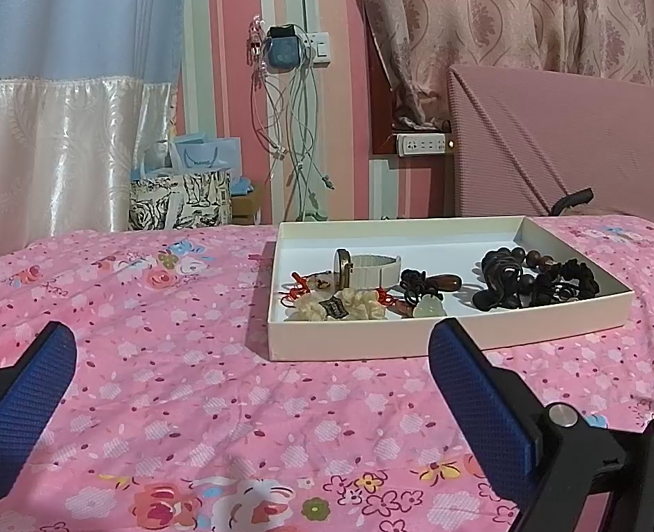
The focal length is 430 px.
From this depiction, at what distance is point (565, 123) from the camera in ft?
3.76

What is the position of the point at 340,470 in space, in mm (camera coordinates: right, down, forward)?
(11, 111, 216)

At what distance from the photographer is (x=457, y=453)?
22.4 cm

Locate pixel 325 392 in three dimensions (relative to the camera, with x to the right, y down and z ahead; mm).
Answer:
(1, 85, 281)

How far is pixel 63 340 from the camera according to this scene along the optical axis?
0.09 meters

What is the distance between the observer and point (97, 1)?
529 mm

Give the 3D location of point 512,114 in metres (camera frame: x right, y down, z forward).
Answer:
(0.561, -0.416, 1.123)

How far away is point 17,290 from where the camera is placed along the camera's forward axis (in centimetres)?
36.1

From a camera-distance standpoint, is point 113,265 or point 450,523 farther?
point 113,265

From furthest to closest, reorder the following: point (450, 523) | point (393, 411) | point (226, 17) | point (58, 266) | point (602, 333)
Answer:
1. point (226, 17)
2. point (58, 266)
3. point (602, 333)
4. point (393, 411)
5. point (450, 523)

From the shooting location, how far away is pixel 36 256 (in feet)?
1.51

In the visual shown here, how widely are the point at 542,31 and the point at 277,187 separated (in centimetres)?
101.3

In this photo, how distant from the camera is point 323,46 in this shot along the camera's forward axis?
3.578 feet

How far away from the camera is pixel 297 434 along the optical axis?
24.3 cm

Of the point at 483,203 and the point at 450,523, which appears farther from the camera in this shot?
the point at 483,203

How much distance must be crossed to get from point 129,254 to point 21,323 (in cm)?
19.1

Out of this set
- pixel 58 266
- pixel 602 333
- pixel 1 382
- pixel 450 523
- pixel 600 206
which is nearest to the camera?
pixel 1 382

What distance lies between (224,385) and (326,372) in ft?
0.23

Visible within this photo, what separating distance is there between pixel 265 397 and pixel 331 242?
0.931 feet

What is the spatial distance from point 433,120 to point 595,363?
105.6 cm

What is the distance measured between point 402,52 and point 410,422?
1.08 meters

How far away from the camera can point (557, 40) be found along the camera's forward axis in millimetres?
1116
